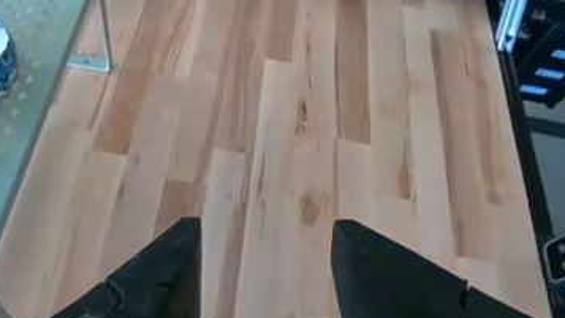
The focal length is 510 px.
Q1. Is the point at (x=535, y=247) at a shallower depth than the point at (x=10, y=119)?
A1. Nope

Q2. please estimate depth for the point at (x=173, y=159)
(in inches) Roughly is fine. Leave out the unit.
A2. 21

Q3. From where the camera stands, is the point at (x=410, y=117) or the point at (x=307, y=227) closer?
A3. point at (x=307, y=227)

Q4. Where along the depth axis is the point at (x=152, y=30), counting from the camera in inches? Roughly is fine. Leave out the unit.
A4. 25

Q5. Give the depth of the point at (x=374, y=204) relative to the camera. (in inches) Roughly is fine. Leave out the unit.
A5. 22

Q6. Could you work out the distance between the point at (x=307, y=227) and the point at (x=410, y=117) in inches? Roughly is fine. Leave out the unit.
A6. 8

